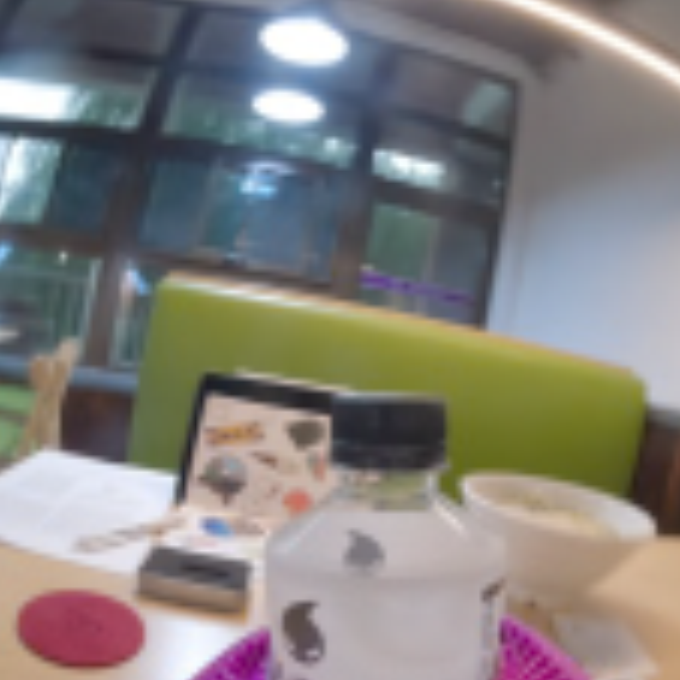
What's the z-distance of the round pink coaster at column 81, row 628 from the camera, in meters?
It's about 0.274 meters away.
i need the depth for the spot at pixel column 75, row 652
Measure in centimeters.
It's roughly 24.6 centimeters from the lens.
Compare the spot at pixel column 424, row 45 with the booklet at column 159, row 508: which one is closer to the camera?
Pretty sure it's the booklet at column 159, row 508.
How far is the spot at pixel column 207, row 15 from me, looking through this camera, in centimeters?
261.4 centimeters or so.
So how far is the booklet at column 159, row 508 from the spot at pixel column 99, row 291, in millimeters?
approx 2262 millimeters
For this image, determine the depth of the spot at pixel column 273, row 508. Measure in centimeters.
57.3 centimeters.
